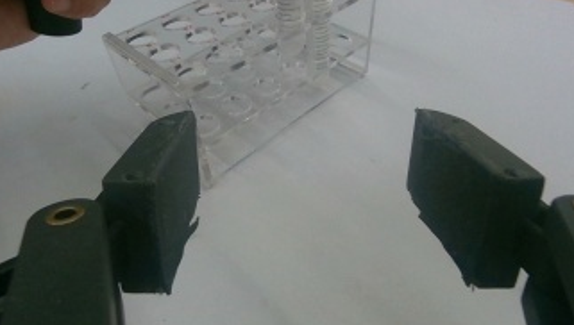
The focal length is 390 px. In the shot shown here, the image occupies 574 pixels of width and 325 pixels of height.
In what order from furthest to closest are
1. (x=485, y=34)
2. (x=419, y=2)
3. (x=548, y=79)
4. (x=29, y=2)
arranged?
1. (x=419, y=2)
2. (x=485, y=34)
3. (x=548, y=79)
4. (x=29, y=2)

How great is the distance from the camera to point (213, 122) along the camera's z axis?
0.211 meters

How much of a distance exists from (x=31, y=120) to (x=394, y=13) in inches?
12.74

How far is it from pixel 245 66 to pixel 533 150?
18.0 cm

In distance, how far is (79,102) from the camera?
0.295m

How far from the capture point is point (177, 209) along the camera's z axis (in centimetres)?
8.5

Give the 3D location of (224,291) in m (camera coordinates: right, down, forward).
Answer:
(-0.030, 0.061, 0.187)

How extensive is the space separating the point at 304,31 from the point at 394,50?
11.9 cm

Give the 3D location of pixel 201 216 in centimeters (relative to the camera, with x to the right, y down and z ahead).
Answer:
(-4.8, 3.0, 21.7)

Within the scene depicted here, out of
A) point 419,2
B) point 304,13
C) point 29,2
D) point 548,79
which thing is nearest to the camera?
point 29,2

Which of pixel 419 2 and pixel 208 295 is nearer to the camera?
pixel 208 295

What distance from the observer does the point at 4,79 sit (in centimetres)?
32.2

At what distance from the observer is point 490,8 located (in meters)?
0.360

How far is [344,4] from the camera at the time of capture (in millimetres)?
235

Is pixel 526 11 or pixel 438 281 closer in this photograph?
pixel 438 281

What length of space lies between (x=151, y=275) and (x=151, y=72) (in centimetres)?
13.9

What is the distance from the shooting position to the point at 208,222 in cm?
21.4

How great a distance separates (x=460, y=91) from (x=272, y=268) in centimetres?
18.8

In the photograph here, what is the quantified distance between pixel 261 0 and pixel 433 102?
0.450 feet

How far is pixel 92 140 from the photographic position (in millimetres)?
265

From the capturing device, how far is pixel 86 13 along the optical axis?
0.593 feet

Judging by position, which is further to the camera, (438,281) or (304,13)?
(304,13)

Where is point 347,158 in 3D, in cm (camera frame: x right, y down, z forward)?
(3.7, -0.3, 24.1)
